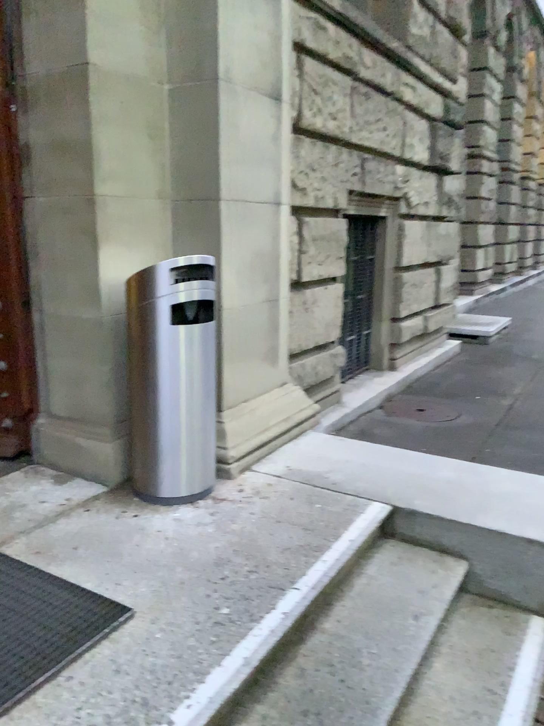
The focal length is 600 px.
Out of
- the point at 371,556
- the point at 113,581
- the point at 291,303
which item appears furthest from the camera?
the point at 291,303

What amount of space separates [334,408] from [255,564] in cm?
293

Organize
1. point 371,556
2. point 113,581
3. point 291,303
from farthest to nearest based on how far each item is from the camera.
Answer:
1. point 291,303
2. point 371,556
3. point 113,581

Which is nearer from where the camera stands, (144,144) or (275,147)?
(144,144)

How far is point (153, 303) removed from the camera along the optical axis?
239cm

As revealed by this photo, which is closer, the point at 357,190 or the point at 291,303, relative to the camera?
the point at 291,303

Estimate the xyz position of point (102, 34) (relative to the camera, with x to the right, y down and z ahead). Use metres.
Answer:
(-0.69, -1.30, 2.44)

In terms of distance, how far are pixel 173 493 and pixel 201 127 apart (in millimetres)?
1650

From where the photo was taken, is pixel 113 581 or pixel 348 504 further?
pixel 348 504

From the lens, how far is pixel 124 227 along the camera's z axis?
8.77ft

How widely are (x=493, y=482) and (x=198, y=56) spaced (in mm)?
2366

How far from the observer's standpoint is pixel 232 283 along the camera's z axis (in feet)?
9.44

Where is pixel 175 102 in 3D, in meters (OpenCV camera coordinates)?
(-0.44, -1.16, 2.78)

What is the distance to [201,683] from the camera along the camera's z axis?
5.18 feet

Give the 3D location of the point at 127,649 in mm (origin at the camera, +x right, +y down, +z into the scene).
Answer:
(-402, 826, 1691)

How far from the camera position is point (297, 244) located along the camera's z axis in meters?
4.07

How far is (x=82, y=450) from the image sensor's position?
277 cm

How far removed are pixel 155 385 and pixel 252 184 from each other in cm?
115

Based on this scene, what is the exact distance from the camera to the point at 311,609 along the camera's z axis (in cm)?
211

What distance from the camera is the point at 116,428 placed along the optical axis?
2709mm

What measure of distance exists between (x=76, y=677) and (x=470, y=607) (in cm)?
156

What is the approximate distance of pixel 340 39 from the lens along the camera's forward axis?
441 cm

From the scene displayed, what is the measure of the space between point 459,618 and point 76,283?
2.11m
